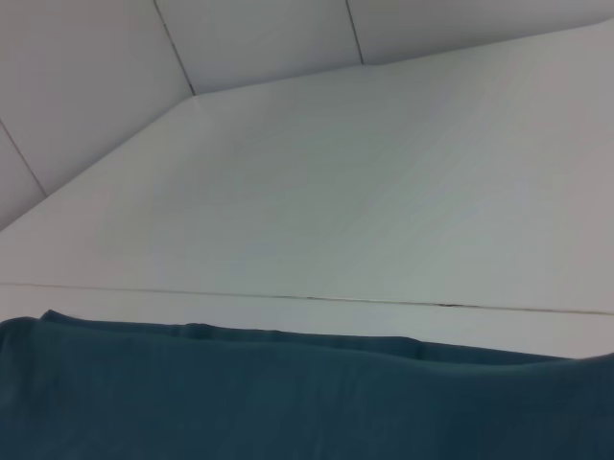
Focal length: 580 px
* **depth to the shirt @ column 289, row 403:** 14.7 inches
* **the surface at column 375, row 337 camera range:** 15.8 inches
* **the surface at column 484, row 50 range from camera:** 33.2 inches
